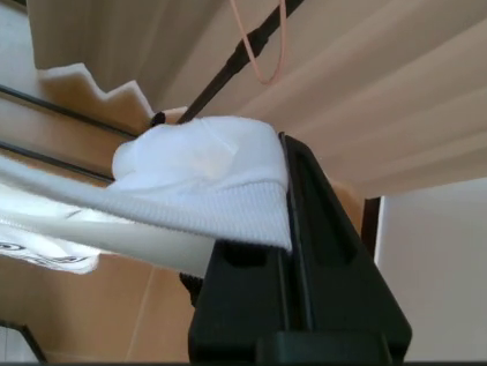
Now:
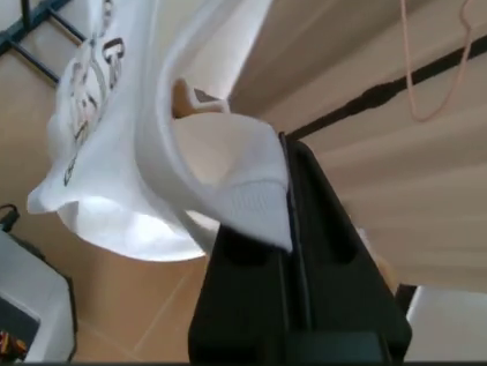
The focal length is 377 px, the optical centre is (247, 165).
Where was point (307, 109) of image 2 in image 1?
[211, 67]
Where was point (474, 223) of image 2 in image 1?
[407, 128]
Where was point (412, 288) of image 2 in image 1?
[376, 199]
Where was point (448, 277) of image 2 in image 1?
[403, 181]
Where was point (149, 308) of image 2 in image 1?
[128, 314]
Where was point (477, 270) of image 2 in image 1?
[425, 167]
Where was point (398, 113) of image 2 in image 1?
[297, 46]
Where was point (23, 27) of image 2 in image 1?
out of view
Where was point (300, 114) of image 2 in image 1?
[208, 74]
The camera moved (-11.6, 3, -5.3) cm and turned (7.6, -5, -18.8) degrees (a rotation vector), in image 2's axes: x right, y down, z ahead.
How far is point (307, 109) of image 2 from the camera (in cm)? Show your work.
In image 1: (211, 67)
Lens distortion: small
Without the rotation = (211, 67) rotated by (-7.6, 5, 18.8) degrees = (269, 117)
Parallax in x = 269 − 307 = -38 px
Pixels from centre = 269 − 247 = 22 px
Depth = (focal length × move right − pixels from centre × move ahead) / parallax = (377 × (-11.6) − 22 × (-5.3)) / (-38) = (-4373.2 − (-116.6)) / (-38) = -4256.6 / (-38) = 112.0 cm
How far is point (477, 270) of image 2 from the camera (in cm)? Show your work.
In image 1: (425, 167)
Lens distortion: small
Without the rotation = (425, 167) rotated by (-7.6, 5, 18.8) degrees = (451, 285)
Parallax in x = 451 − 477 = -26 px
Pixels from centre = 451 − 247 = 204 px
Depth = (focal length × move right − pixels from centre × move ahead) / parallax = (377 × (-11.6) − 204 × (-5.3)) / (-26) = (-4373.2 − (-1081.2)) / (-26) = -3292 / (-26) = 126.6 cm
